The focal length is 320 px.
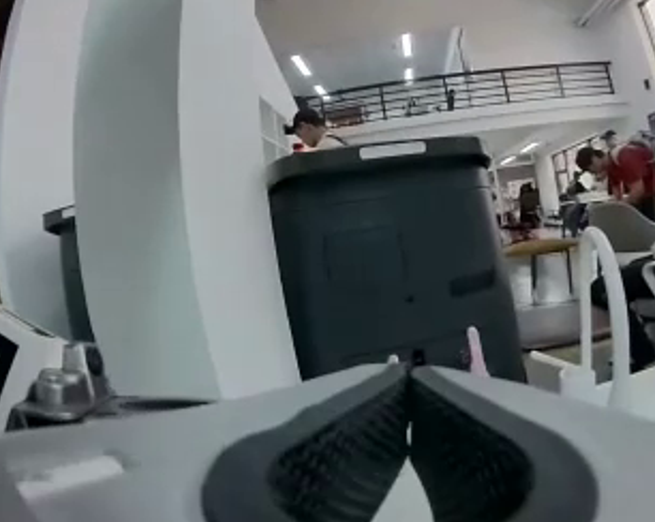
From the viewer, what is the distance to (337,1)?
5.363 meters

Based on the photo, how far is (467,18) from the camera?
4998 millimetres

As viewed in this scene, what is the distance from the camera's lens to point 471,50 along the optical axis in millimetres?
5255

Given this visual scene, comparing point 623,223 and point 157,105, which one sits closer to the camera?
point 157,105

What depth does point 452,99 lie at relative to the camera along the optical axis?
18.659ft

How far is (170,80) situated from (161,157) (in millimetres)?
101

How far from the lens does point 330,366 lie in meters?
0.709

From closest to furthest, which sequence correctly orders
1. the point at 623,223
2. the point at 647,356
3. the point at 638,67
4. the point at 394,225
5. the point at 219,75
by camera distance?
the point at 219,75
the point at 394,225
the point at 647,356
the point at 623,223
the point at 638,67

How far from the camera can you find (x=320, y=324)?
0.700 m

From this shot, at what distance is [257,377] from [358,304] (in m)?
0.259

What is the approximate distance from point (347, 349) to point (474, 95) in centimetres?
674.2

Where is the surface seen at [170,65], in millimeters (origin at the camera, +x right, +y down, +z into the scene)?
(-217, -244, 371)

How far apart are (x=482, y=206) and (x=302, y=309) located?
465 millimetres

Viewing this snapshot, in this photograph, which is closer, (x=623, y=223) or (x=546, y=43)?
(x=623, y=223)

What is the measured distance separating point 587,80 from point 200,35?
7.929 m

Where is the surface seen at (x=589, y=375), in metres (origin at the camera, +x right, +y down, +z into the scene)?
(0.400, 0.200, 0.402)

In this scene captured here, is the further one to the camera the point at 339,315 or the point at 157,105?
the point at 339,315

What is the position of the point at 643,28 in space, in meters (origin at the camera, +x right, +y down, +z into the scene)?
(5.807, -4.299, 3.261)

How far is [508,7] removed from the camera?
15.341ft

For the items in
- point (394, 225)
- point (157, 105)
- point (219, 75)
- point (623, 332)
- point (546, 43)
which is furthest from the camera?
point (546, 43)

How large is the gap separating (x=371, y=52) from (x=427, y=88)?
4.745 feet

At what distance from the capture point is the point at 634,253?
3.951ft

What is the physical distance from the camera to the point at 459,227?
2.174 ft
